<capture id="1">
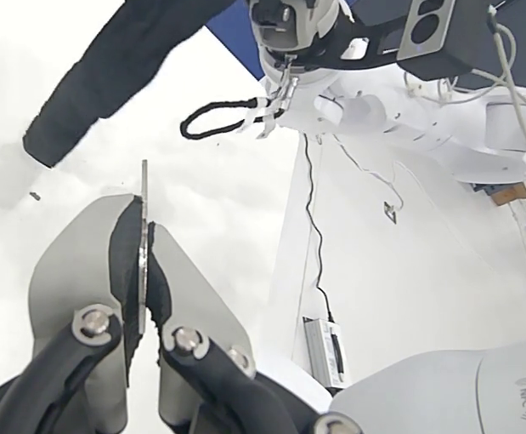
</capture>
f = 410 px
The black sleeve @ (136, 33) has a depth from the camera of 8.7 inches.
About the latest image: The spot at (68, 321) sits 3.4 inches from the camera.
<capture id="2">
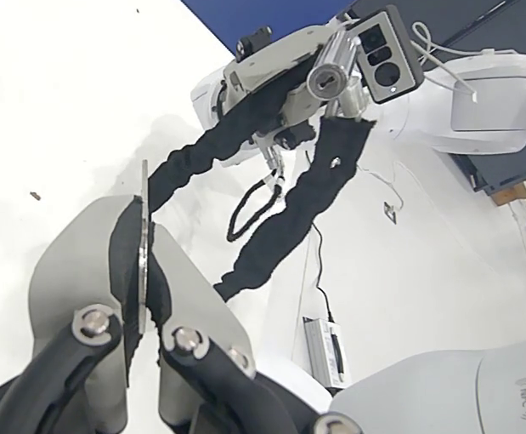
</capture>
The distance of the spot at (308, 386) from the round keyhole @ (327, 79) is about 33.7 inches.
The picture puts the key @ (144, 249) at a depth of 4.5 inches.
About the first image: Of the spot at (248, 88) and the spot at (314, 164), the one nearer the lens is the spot at (248, 88).
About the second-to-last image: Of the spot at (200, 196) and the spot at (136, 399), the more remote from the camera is the spot at (200, 196).
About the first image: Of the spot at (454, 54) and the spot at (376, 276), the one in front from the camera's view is the spot at (454, 54).
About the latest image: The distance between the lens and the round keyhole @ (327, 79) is 8.5 inches.
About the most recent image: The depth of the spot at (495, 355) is 18.0 inches.
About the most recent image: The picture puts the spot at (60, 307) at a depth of 3.5 inches.
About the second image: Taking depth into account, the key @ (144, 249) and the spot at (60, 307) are 1.2 inches apart.
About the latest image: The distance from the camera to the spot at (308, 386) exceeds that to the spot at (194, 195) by 17.6 inches.
